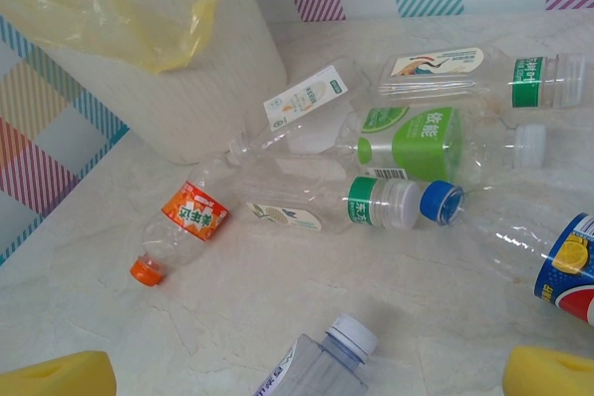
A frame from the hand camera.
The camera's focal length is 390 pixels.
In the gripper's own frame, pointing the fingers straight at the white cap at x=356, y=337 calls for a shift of 3.3 cm right and 10.6 cm down.
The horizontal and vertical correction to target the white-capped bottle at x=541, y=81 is 18.6 cm right and 3.7 cm up.
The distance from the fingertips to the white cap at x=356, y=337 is 16.8 cm.
